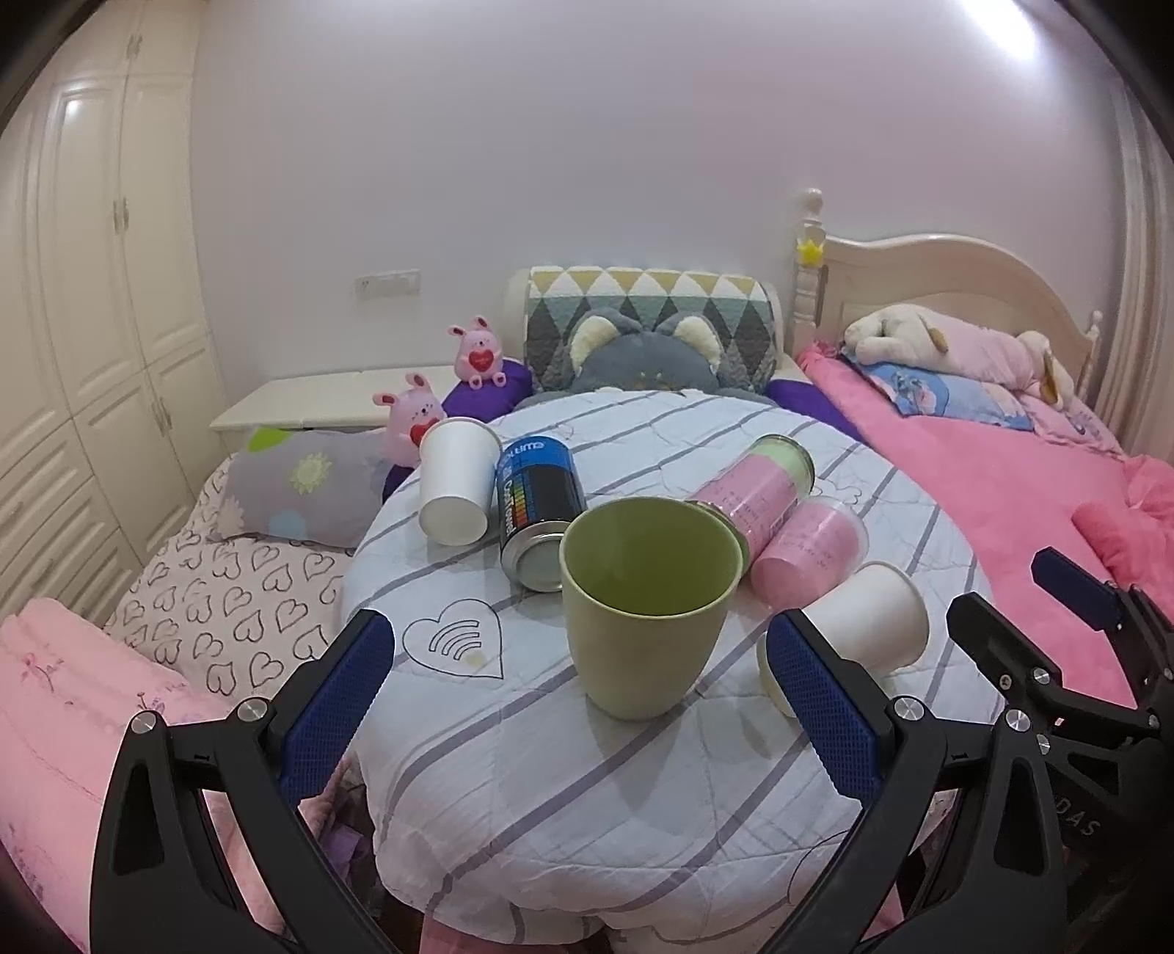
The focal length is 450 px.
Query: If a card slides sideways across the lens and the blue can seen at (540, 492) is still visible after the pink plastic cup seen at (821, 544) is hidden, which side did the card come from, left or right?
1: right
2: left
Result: 1
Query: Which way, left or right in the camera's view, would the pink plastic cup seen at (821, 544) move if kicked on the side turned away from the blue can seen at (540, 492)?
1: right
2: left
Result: 2
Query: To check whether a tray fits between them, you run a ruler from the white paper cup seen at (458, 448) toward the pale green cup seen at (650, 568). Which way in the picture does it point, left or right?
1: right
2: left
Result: 1
